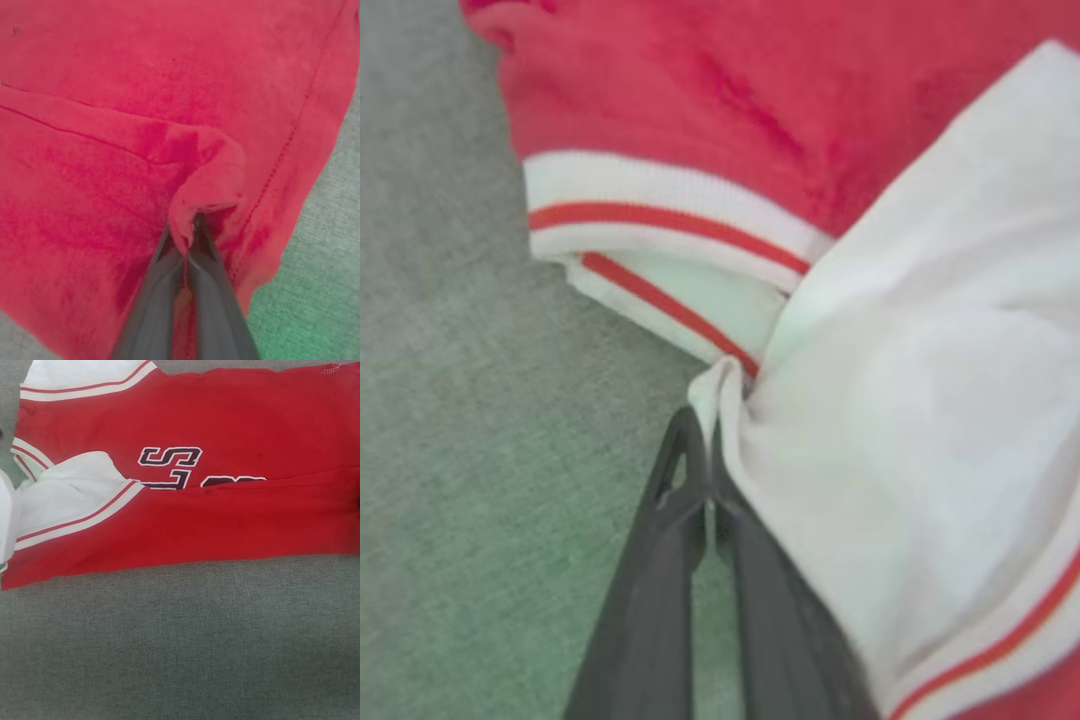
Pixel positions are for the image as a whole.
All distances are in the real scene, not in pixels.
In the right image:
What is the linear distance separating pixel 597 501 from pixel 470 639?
47 mm

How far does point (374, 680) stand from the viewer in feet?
0.388

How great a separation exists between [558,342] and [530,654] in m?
0.074

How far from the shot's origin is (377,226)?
12.6 cm

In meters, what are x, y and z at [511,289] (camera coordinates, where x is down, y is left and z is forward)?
(-0.018, 0.052, 0.122)

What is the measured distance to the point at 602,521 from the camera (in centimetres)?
11.2

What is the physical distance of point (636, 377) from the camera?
0.381 feet

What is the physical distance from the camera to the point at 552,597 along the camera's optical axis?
0.111 metres

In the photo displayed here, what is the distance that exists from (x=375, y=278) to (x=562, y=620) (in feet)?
0.324

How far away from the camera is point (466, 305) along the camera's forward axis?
0.123 m

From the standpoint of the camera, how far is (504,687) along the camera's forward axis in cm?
11.6

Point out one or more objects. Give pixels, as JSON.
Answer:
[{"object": "white sleeve", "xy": [973, 351]}]

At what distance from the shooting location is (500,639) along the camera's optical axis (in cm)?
11.6

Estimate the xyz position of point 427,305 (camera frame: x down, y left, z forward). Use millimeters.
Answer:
(-14, 76, 124)
